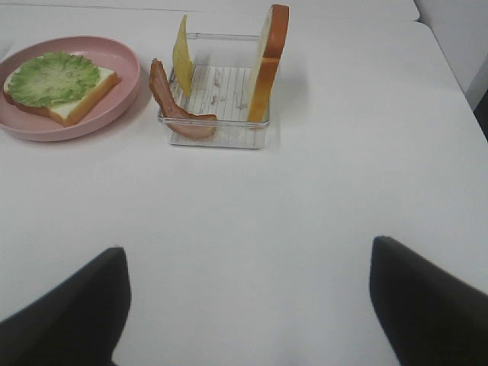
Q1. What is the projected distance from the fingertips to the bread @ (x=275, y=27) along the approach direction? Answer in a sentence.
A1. It's 0.352 m.

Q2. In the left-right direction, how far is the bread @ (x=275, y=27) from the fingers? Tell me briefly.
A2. Approximately 0.042 m right.

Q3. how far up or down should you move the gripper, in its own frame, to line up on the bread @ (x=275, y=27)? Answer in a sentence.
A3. Shift 0.068 m up to line up.

